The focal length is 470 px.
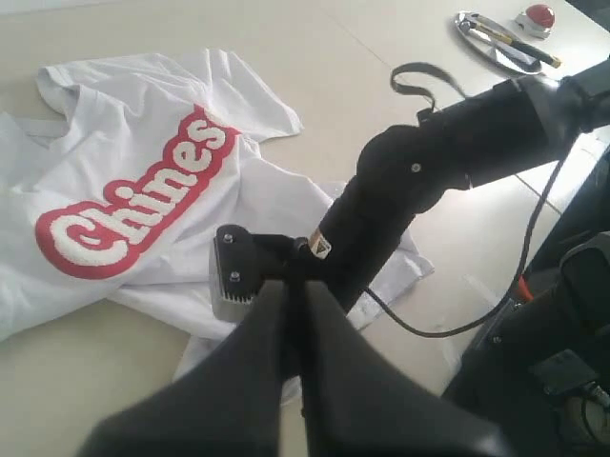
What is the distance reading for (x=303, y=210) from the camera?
1.939ft

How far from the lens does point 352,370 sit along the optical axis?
0.264 feet

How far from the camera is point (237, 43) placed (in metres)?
0.81

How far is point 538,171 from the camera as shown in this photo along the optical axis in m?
0.95

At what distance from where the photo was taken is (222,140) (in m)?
0.61

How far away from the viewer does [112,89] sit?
59.8 cm

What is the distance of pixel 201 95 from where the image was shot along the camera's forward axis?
67.0cm

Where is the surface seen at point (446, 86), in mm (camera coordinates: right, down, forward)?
(307, -260, 1012)

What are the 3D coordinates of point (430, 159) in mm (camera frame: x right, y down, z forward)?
(82, -31, 302)

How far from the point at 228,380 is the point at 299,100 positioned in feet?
2.40

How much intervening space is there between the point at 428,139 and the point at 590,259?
30.5 cm

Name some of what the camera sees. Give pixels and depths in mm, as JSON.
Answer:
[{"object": "red push-button", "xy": [540, 15], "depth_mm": 1461}, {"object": "metal tray", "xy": [516, 61], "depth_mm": 1262}]

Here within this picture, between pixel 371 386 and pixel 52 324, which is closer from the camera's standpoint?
pixel 371 386

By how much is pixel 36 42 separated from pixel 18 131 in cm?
17.8

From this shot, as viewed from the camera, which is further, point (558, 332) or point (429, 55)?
point (429, 55)

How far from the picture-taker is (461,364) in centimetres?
57.3

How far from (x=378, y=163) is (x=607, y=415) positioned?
0.47 metres

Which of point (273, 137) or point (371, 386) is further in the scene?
point (273, 137)
